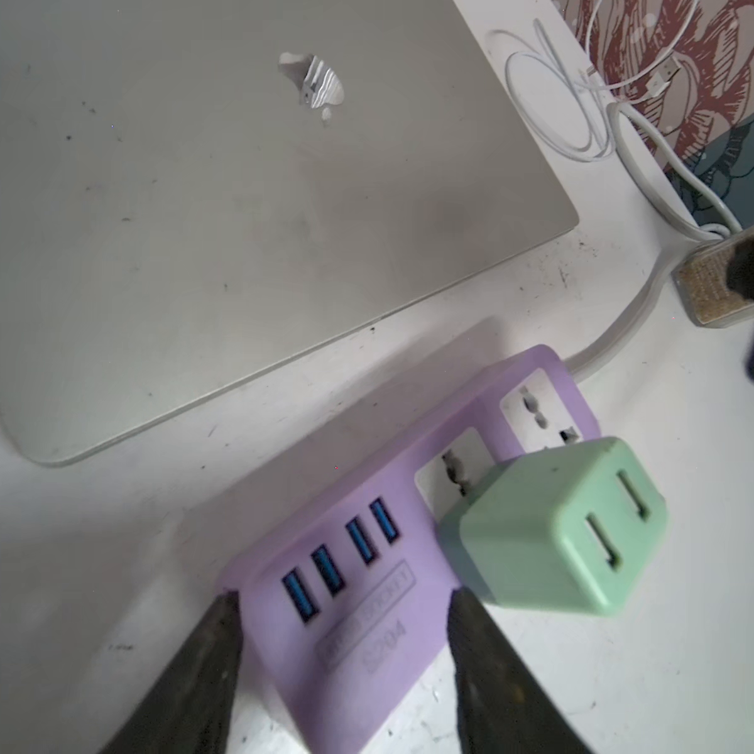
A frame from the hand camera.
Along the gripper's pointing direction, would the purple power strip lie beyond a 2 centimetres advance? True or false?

False

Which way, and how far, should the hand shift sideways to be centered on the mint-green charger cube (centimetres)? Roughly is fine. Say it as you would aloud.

Right by five centimetres

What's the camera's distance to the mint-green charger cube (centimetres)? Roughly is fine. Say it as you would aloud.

Nine centimetres

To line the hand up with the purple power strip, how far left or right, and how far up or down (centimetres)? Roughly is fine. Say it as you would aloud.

Right by one centimetre, down by two centimetres

